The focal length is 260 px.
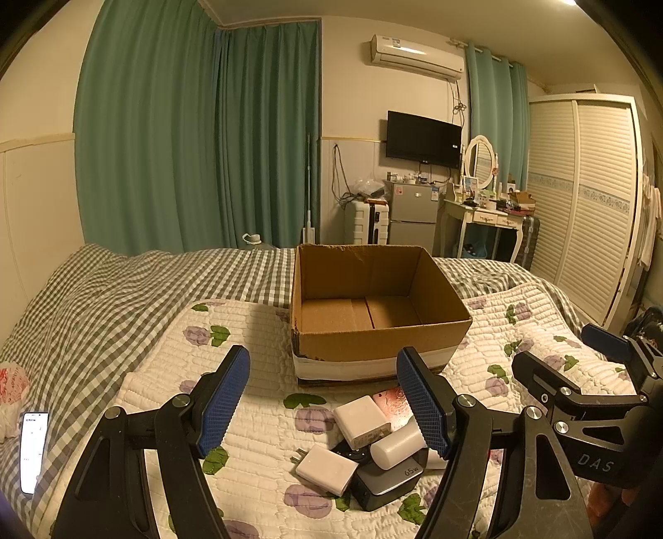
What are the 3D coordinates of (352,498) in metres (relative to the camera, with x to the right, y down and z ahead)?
(0.031, 0.217, 0.188)

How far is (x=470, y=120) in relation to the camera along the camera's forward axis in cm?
178.6

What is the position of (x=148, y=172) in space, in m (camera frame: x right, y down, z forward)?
(-0.922, -0.591, 1.026)

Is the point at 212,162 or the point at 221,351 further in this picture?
the point at 212,162

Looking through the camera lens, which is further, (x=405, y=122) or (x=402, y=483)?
(x=405, y=122)

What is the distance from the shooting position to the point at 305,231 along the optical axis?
7.609 ft

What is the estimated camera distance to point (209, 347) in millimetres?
336

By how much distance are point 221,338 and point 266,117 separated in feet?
7.162

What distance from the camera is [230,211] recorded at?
217.0 cm

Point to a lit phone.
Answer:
(34, 452)

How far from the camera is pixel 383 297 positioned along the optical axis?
47.0 cm

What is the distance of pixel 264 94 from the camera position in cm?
176.1

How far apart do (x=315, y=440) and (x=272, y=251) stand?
0.495 m

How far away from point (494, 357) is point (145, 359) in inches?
20.73

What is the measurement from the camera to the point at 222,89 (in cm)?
166.0

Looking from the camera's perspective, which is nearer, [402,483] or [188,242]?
[402,483]

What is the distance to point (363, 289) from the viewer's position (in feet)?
1.498

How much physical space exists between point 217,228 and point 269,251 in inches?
67.06
